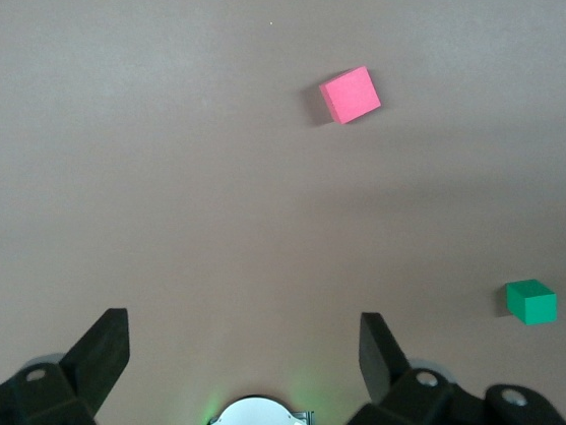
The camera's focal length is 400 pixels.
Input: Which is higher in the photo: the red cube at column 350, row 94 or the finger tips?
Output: The red cube at column 350, row 94
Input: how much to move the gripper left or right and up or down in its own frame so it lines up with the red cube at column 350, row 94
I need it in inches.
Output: Right 4.7 in and up 6.0 in
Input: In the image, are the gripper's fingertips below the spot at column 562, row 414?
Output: No
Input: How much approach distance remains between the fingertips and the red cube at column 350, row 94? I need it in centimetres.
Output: 38.3 cm
